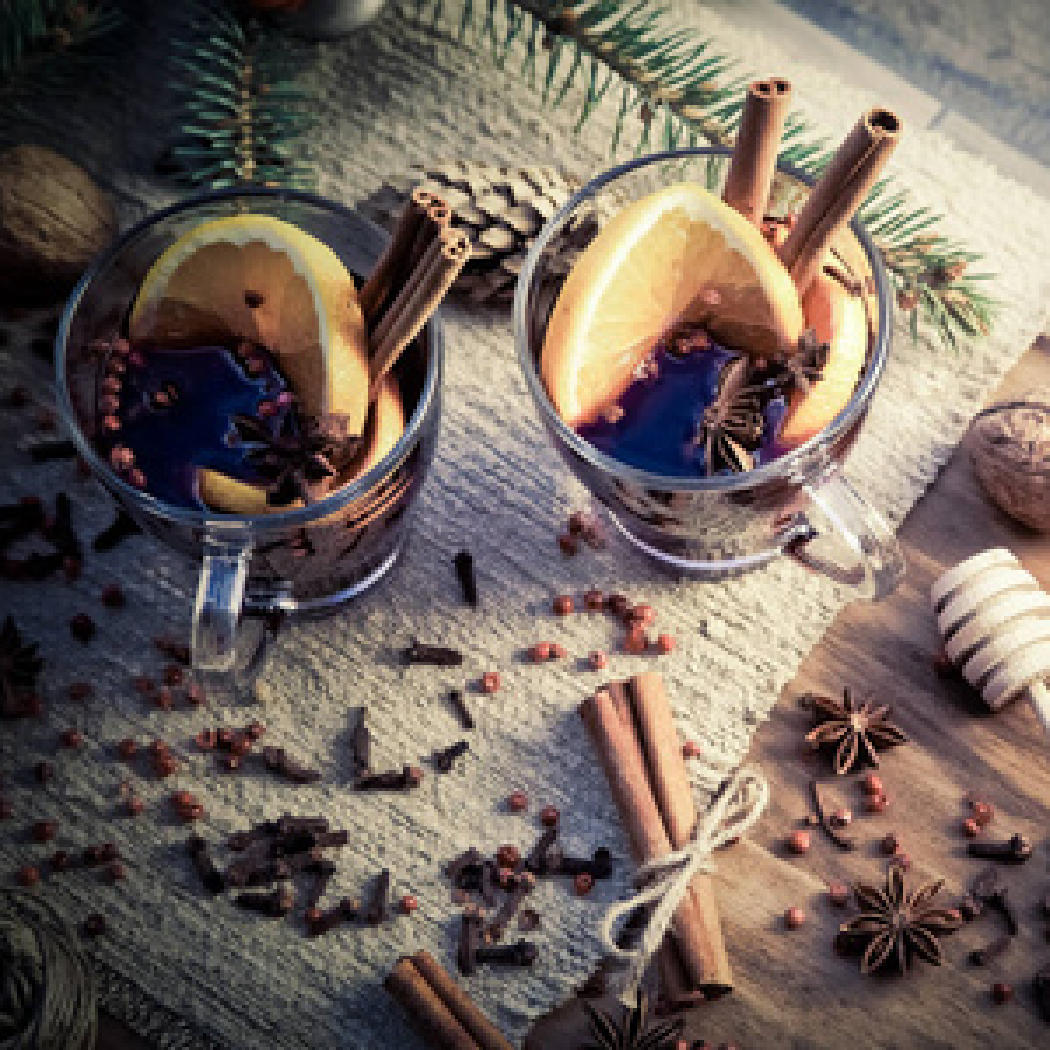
What's the distance to the orange slice located at <663, 295> from the camera position, in m? Round it.
Answer:
Approx. 0.45 meters
I want to know how far the bundle of cinnamon sticks located at <659, 824> is from the camera. Give it in m. Round it.
Answer:
Approx. 0.47 meters
How long would a straight line from the glass mug of mulled wine located at <250, 407> to point <362, 481> be, in m? Round it.
Answer:
Approx. 0.03 meters
distance camera point <82, 397>
Give it in m. Round it.
Answer:
Approx. 0.44 meters
Straight-line distance, the bundle of cinnamon sticks located at <659, 824> to the orange slice located at <663, 295>, in m? Round it.
Answer:
Approx. 0.12 meters
How far from the camera would you say point <358, 649> is, in m? Round it.
Answer:
Approx. 0.48 meters
I'd like to know which is nearer the camera: point <362, 481> or point <127, 141>.
Answer:
Point <362, 481>
how far away is the cinnamon stick located at <677, 810> from the camera in this shot
Give it in m. Round it.
Answer:
Approx. 0.47 meters
